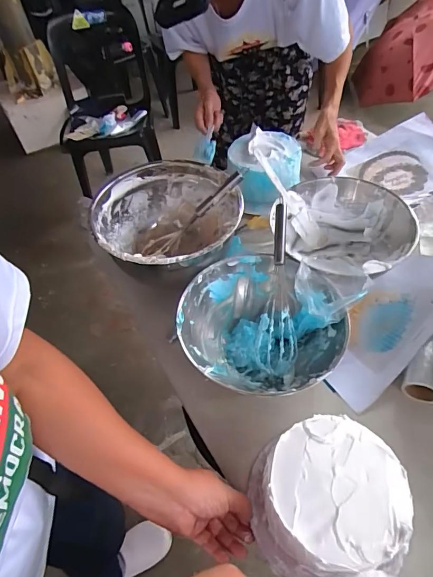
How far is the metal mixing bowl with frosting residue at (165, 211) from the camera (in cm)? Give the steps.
Edges: (89, 213), (243, 213)
True size ≈ 28.2 cm
Size in the image = 243 - 89 = 154 px
Focal length ≈ 390 px
Distance from the camera = focal length · true size / size in the image = 390 · 28.2 / 154 = 71.4 cm
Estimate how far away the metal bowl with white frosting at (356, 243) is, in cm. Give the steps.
Edges: (287, 226), (419, 227)
True size ≈ 24.4 cm
Size in the image = √((419 - 287)² + (227 - 226)²) = 132 px
Distance from the camera = focal length · true size / size in the image = 390 · 24.4 / 132 = 72.1 cm
